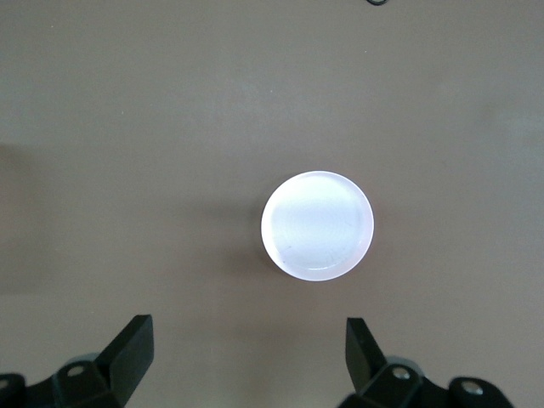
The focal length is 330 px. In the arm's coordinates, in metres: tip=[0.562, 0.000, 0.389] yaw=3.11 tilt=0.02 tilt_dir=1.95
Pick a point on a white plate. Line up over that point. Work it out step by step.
White plate: at (318, 220)
Where the gripper would land: (263, 212)
Offset right in the picture ≈ 0.091 m
Offset up in the picture ≈ -0.017 m
Picture right, in the arm's axes = (cos(yaw), sin(yaw)) = (cos(3.11), sin(3.11)) = (-1.000, 0.032)
Picture up, in the arm's axes = (-sin(yaw), cos(yaw)) = (-0.032, -1.000)
Move = offset right * picture right + offset up * picture up = 0.091 * (-1.000, 0.032) + (-0.017) * (-0.032, -1.000) = (-0.090, 0.020) m
Goal = tip + move = (0.562, 0.000) + (-0.090, 0.020) = (0.472, 0.020) m
Length of the move = sqrt((-0.090)^2 + 0.020^2) = 0.092 m
Lined up to begin with (within 0.02 m)? 0.092 >= 0.02, so no
